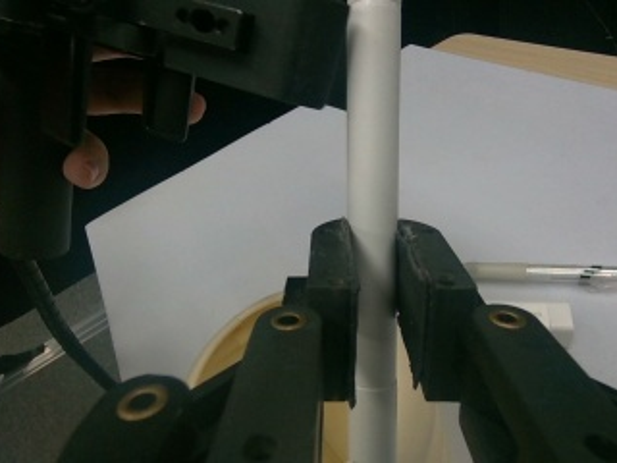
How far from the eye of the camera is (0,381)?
129.9 cm

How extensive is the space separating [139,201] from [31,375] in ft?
3.574

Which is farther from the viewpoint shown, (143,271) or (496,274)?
(143,271)

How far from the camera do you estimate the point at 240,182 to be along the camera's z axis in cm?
46.2

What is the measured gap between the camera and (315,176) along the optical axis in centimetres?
42.6

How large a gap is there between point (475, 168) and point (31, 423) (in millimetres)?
1310

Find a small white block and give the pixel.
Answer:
[535,313]

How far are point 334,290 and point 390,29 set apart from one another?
0.178ft

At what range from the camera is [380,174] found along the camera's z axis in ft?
0.281

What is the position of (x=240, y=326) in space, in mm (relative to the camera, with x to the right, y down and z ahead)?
(-31, 43, 193)

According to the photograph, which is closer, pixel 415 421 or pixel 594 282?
pixel 415 421

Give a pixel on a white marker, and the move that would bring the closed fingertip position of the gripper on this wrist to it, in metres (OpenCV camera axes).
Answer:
(371, 145), offset (-0.003, -0.024, -0.027)

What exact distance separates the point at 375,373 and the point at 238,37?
0.088 meters

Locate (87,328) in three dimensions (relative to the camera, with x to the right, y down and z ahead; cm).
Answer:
(-65.7, 29.1, 129.1)

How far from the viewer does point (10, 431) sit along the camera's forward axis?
1.155 meters

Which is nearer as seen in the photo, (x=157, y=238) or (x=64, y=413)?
(x=157, y=238)

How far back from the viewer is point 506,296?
0.261 meters

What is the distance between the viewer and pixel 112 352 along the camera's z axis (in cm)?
119.6

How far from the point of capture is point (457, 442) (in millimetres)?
210
